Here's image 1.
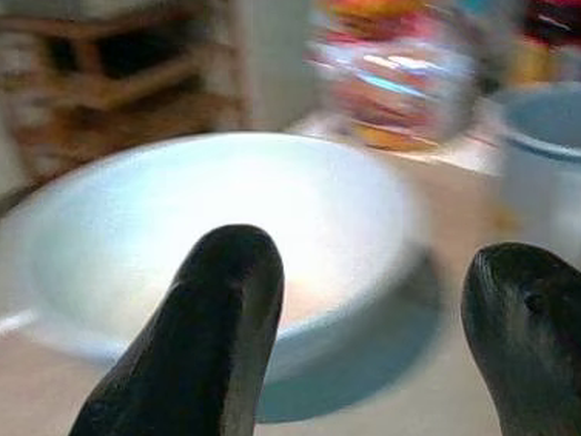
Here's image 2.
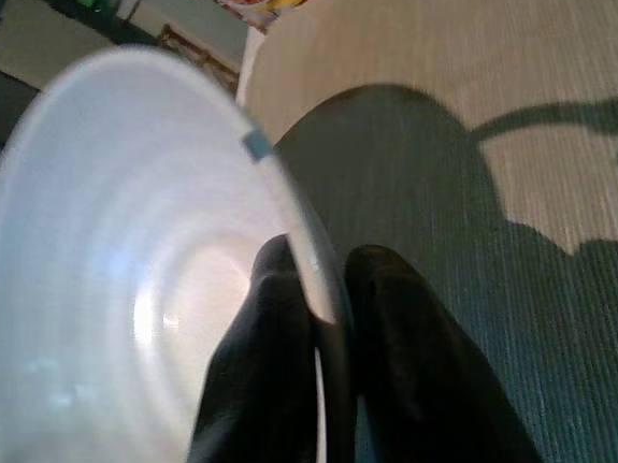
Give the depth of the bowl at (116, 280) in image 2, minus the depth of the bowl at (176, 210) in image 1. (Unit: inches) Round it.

-5

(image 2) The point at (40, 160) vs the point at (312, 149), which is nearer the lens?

point at (40, 160)

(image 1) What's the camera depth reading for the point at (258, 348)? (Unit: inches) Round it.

3

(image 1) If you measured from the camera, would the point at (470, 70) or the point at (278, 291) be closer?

point at (278, 291)

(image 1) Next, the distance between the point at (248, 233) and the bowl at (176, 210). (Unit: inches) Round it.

8

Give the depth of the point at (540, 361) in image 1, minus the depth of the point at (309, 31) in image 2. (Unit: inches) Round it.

-8

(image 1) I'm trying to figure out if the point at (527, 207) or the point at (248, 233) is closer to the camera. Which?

point at (248, 233)

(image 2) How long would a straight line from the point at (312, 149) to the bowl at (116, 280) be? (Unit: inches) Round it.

4

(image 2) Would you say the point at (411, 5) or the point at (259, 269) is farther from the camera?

point at (411, 5)

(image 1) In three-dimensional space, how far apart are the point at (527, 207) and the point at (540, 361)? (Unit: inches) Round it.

9

